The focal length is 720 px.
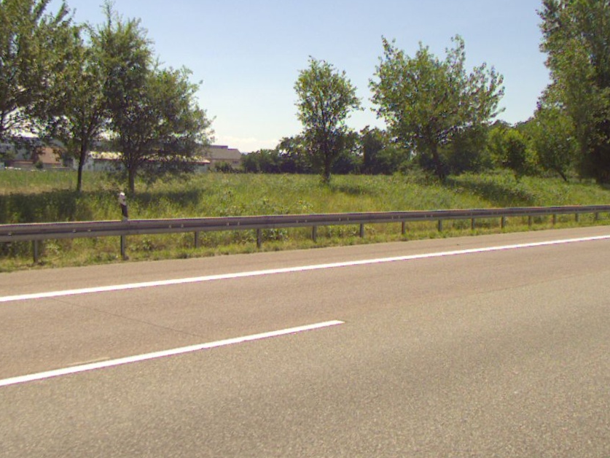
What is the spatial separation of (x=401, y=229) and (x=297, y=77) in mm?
8169

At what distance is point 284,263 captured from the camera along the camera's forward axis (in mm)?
13668

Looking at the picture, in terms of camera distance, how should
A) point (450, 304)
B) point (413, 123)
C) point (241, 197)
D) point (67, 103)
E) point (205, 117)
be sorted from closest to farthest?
point (450, 304) < point (67, 103) < point (241, 197) < point (205, 117) < point (413, 123)

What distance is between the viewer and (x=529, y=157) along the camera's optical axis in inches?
1548

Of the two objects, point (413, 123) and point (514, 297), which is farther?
point (413, 123)

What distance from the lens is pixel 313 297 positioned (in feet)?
31.6

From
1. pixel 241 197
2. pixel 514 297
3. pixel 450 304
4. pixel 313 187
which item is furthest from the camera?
pixel 313 187

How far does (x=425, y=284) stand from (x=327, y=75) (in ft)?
64.7

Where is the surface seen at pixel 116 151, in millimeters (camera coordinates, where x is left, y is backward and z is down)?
(5843, -21862, -2302)

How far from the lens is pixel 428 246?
18.0 meters

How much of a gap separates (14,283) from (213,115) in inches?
539

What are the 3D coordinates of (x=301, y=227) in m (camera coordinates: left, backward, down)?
(0.15, -21.46, -0.05)

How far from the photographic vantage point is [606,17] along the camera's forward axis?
5157cm

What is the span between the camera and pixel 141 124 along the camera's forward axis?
822 inches

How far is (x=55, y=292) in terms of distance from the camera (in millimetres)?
9725

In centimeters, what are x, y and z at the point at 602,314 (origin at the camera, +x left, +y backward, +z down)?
(-337, -884, 93)

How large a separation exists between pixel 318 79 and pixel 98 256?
57.5 ft

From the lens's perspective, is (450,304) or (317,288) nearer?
(450,304)

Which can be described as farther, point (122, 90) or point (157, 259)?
point (122, 90)

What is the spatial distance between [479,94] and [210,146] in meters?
15.7

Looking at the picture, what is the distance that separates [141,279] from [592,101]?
138 feet

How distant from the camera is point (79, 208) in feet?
57.6

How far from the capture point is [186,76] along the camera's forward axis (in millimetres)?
22610
